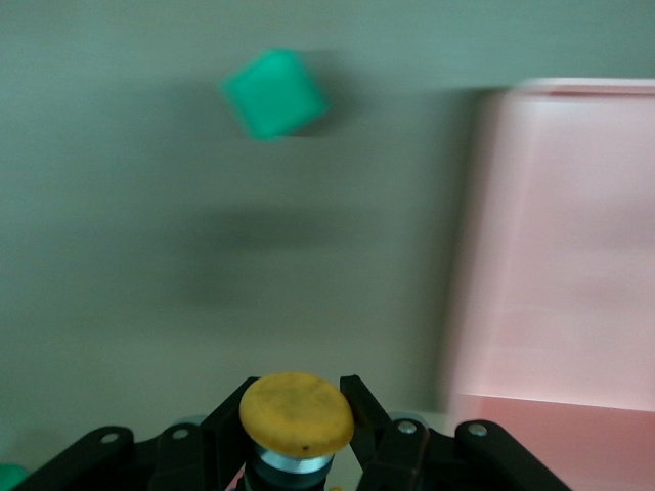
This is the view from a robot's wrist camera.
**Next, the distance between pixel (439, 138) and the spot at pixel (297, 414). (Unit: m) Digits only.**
0.266

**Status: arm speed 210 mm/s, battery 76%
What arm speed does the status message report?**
210 mm/s

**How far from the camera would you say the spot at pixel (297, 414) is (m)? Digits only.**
0.124

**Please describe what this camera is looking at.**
The view shows a plain grey-green surface with a small green block near the top and a pink plastic container on the right. At the bottom, black gripper fingers are around an object with a rounded yellow top, and the picture is somewhat blurry.

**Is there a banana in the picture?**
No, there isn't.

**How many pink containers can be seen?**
There is one pink container.

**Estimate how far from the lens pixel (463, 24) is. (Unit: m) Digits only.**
0.292

